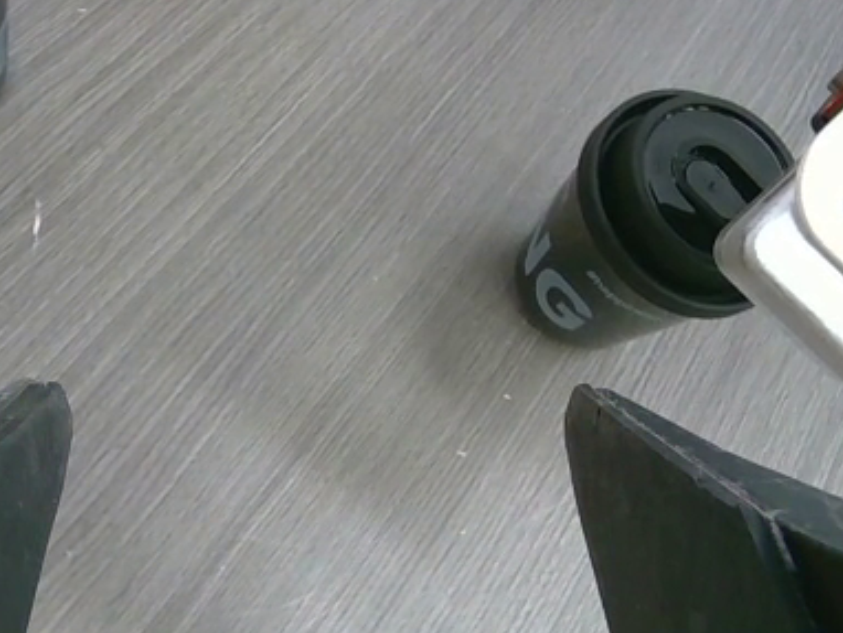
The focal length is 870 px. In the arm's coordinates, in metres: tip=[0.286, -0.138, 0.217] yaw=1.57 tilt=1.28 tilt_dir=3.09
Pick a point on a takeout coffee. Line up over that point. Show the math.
Takeout coffee: pixel (647, 223)
Going straight down, the gripper lands at: (220, 547)
Error right in the image ≈ 0.132 m
Error up in the image ≈ 0.097 m
Image right, in the arm's axes = (cos(yaw), sin(yaw)) = (cos(1.57), sin(1.57)) = (0.001, 1.000)
Image up, in the arm's axes = (-sin(yaw), cos(yaw)) = (-1.000, 0.001)
Move = error right · image right + error up · image up = 0.132 · (0.001, 1.000) + 0.097 · (-1.000, 0.001) = (-0.097, 0.132) m
New position = tip + move = (0.286, -0.138) + (-0.097, 0.132) = (0.189, -0.006) m
Length of the move = √((-0.097)² + 0.132²) = 0.164 m
Lined up before moving (within 0.02 m)? 0.164 ≥ 0.02, so no
